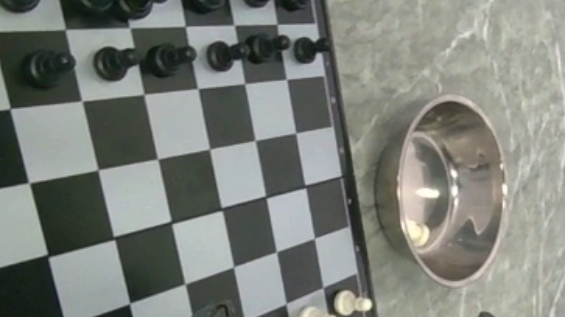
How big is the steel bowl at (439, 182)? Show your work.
Physical span ≈ 13.5 cm
Edge pixels: (441, 97), (441, 283)
Apparent span = 283 - 97 = 186 px
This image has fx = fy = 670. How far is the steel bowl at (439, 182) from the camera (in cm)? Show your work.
Distance = focal length * physical span / apparent span = 670 * 13.5 / 186 = 48.6 cm
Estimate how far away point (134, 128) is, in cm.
32.1
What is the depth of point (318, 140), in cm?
41.4
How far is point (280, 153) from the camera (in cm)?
39.2
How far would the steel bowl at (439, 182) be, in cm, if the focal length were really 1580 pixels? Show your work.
Distance = focal length * physical span / apparent span = 1580 * 13.5 / 186 = 114.7 cm
